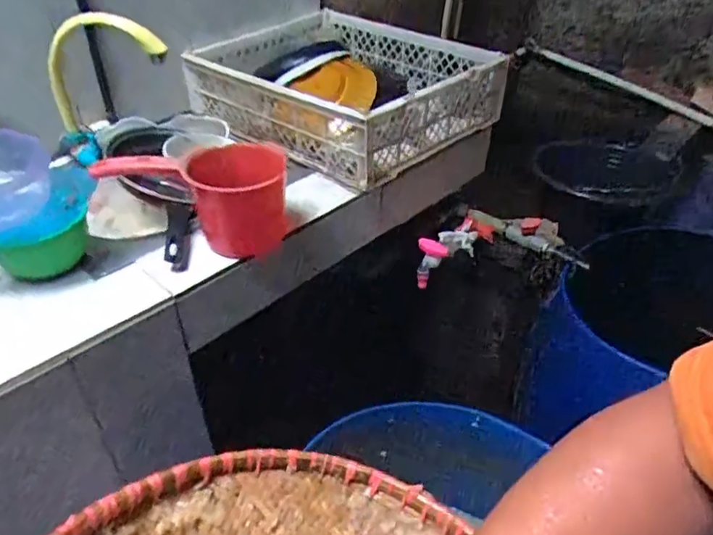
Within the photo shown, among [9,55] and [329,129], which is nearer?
[329,129]

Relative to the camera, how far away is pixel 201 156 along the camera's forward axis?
0.80 m

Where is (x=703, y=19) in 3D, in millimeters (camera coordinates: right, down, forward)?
(1154, -823, 1914)

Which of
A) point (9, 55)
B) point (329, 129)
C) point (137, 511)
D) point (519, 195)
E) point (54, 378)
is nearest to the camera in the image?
point (137, 511)

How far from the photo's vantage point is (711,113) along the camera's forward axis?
176.5cm

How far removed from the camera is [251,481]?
49.1 cm

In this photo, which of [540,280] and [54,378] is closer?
[54,378]

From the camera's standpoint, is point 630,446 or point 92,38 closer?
point 630,446

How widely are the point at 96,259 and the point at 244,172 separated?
0.24 metres

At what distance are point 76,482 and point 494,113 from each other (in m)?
0.93

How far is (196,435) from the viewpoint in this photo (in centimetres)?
85.9

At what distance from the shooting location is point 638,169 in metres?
1.31

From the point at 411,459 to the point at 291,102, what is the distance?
2.048 feet

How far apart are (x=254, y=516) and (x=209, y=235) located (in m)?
0.46

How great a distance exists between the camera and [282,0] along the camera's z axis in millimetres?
1153

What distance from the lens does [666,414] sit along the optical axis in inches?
13.50

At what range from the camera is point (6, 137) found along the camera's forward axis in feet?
2.59

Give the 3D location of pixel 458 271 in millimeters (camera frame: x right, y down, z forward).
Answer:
(192, 8, 1086)

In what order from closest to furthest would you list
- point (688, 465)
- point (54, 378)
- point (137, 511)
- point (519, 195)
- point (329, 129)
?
point (688, 465), point (137, 511), point (54, 378), point (329, 129), point (519, 195)

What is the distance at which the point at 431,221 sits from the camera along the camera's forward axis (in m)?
1.10

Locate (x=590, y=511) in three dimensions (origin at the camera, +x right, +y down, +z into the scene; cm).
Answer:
(13.6, 14.2, 33.4)

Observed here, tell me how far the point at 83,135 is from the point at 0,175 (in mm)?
188

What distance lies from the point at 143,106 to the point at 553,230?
0.86 m
